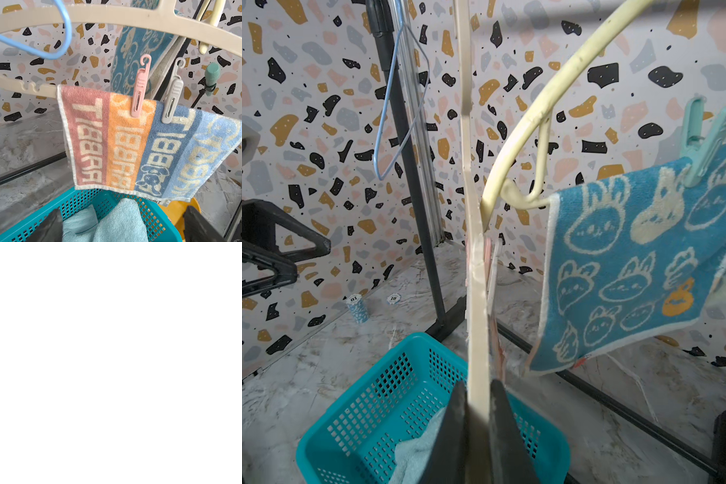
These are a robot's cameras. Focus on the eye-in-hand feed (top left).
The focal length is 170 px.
**Question:** What lateral and vertical jog brings the TCP onto the line toward the grey clothespin @ x=172, y=93? Roughly is fine.
**Answer:** 0.06 m right; 0.02 m up.

**Question:** The gripper needs to line up with the pink clothespin @ x=139, y=88; what side-to-side move does that take? Roughly is fine.
**Answer:** 0.02 m right.

**Question:** How far must the end effector move forward until its tips are level with the grey clothespin @ x=172, y=93? Roughly is fine.
**Answer:** 0.14 m.

**Question:** How far from the camera would you say the pink clothespin @ x=139, y=88 is? Roughly is fine.
**Answer:** 0.21 m.

